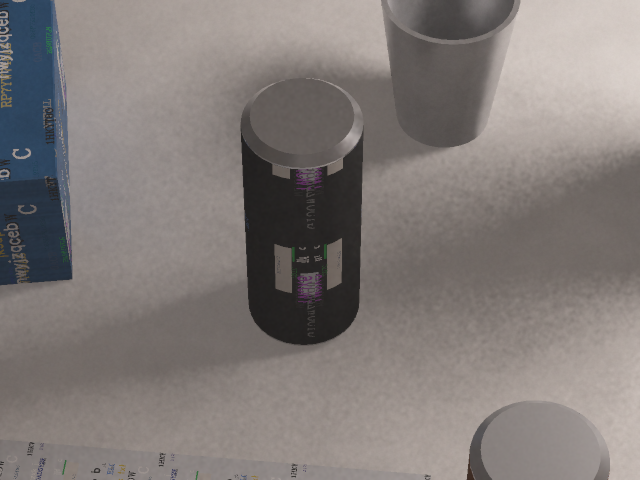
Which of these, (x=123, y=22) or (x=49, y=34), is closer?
(x=49, y=34)

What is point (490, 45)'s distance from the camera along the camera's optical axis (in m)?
0.983

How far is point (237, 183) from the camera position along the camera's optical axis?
1.029 metres

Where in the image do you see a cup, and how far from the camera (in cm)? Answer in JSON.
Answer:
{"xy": [446, 71], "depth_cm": 99.1}

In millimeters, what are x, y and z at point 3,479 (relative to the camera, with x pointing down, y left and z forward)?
(108, 142, 916)

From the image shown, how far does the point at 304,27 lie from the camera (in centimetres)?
110.0

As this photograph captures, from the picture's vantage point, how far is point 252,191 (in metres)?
0.891

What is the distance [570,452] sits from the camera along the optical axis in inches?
30.12

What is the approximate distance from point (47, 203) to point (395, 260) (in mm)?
174

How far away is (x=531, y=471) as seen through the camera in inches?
29.91

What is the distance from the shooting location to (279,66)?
1.082 m

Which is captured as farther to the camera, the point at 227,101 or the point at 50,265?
the point at 227,101

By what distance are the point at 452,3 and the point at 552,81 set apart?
7.7 centimetres

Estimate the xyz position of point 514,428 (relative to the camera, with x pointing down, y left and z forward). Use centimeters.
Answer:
(7.1, -7.4, 77.2)

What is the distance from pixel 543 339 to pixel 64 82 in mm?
286

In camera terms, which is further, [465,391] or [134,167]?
[134,167]

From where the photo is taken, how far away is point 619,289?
3.233 ft

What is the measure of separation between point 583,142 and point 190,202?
0.204m
